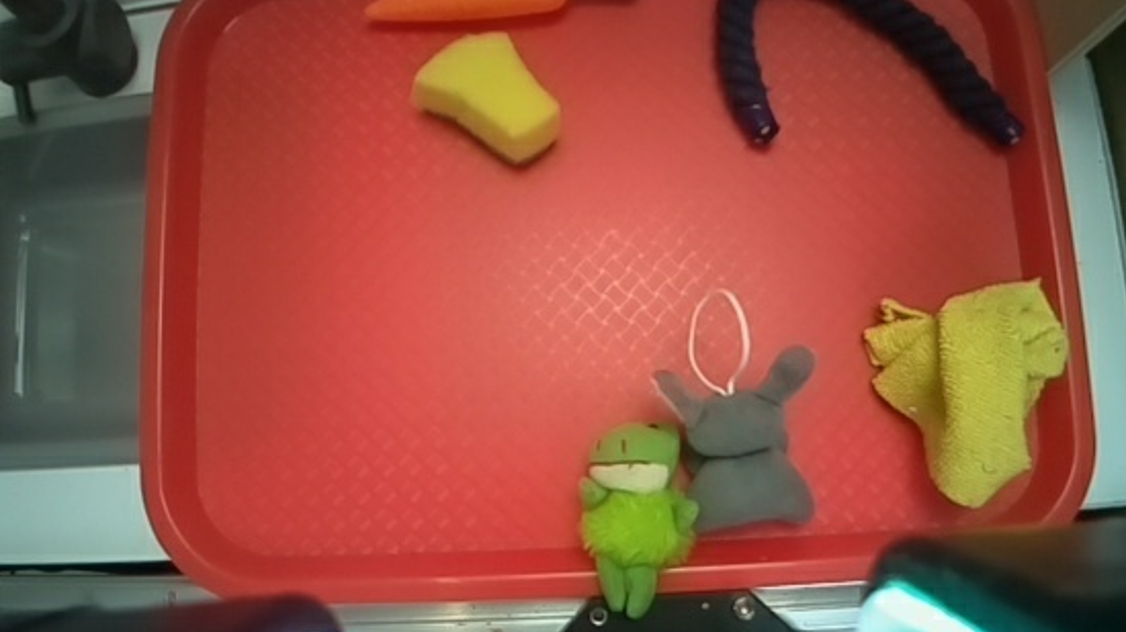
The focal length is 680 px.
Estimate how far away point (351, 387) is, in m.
0.300
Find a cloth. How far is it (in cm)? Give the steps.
Pixel: (973, 381)
Edge pixels: (907, 419), (1060, 323)
Size in the image = sqrt((1060 - 907)^2 + (419 - 323)^2) = 181 px
Actual size: about 7.9 cm
Distance from the camera = focal length * actual size / size in the image = 680 * 7.9 / 181 = 29.7 cm
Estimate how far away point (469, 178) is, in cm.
30.9
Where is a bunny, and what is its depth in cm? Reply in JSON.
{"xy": [742, 448], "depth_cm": 26.9}
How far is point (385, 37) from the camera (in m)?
0.313
